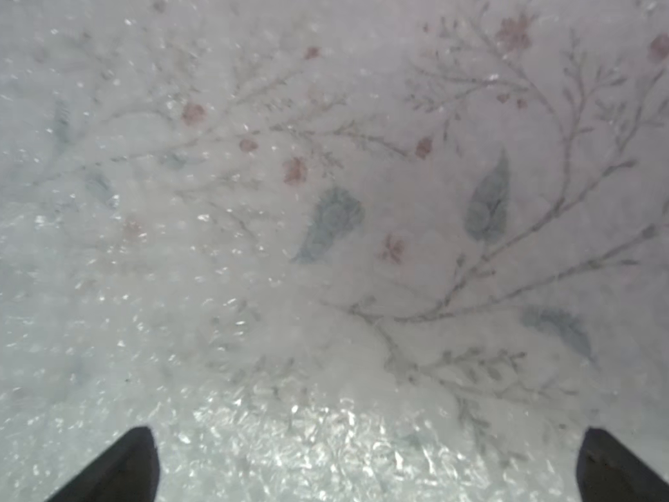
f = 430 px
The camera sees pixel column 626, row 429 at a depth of 0.133m.
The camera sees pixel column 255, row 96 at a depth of 0.183m.
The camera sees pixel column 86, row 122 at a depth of 0.212m.
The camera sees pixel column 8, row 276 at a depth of 0.220m.
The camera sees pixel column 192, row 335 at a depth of 0.186m.
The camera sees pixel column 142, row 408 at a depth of 0.191m.
